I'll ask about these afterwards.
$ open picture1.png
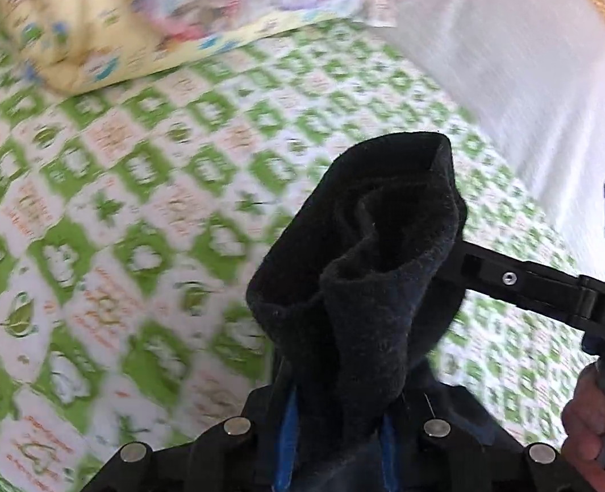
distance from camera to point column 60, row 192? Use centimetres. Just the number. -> 19.4
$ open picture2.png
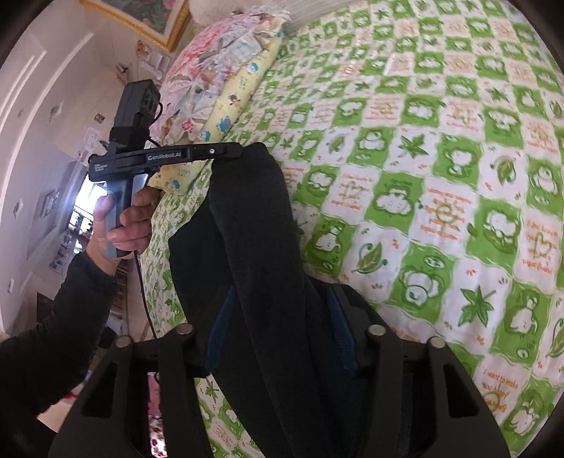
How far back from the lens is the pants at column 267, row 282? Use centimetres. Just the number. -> 15.8
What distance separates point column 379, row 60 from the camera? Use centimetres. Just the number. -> 20.6
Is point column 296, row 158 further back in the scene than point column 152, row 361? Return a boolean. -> True
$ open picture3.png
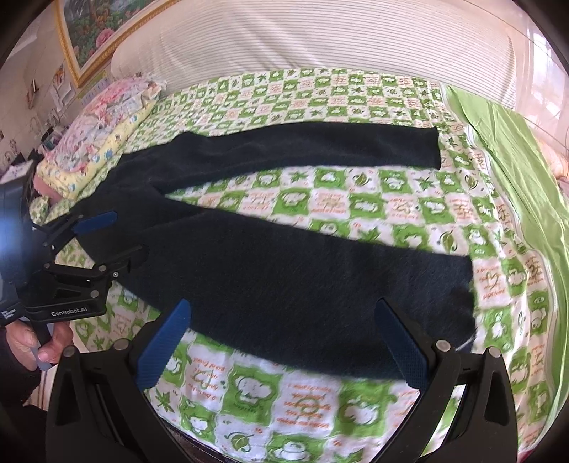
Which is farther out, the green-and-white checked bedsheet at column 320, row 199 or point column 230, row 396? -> green-and-white checked bedsheet at column 320, row 199
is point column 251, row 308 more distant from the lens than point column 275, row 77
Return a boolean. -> False
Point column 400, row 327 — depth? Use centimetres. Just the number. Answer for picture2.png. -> 11.5
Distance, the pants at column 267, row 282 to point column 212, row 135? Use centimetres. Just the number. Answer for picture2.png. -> 37.5
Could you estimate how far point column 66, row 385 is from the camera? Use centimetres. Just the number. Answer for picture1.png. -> 14.4
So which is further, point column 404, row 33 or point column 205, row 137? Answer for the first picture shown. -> point column 404, row 33
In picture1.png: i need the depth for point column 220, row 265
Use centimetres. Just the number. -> 23.4
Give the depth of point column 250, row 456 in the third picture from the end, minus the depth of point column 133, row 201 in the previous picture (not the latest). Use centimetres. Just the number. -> -13.6
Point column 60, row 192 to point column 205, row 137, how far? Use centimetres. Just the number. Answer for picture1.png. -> 13.2
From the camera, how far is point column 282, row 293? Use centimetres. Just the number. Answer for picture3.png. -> 17.4
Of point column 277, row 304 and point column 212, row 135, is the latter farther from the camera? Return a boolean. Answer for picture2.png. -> True
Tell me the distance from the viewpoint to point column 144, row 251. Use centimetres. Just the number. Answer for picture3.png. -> 17.7
